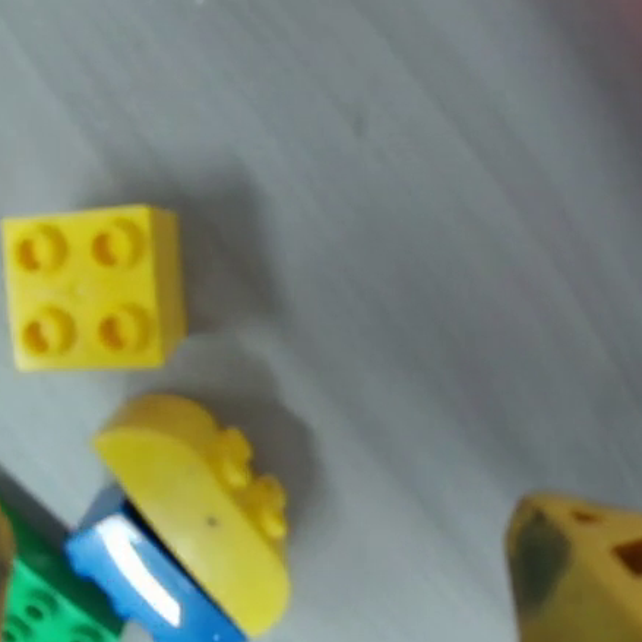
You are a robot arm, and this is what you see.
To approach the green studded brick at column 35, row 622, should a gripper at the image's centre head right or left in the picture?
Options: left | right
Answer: left
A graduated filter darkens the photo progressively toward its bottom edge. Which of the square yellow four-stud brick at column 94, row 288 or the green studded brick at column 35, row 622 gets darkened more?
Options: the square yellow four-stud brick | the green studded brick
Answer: the green studded brick
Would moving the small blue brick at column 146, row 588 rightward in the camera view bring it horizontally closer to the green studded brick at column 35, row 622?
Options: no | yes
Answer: no
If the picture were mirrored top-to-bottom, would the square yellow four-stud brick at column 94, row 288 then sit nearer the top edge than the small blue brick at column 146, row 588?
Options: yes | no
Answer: no
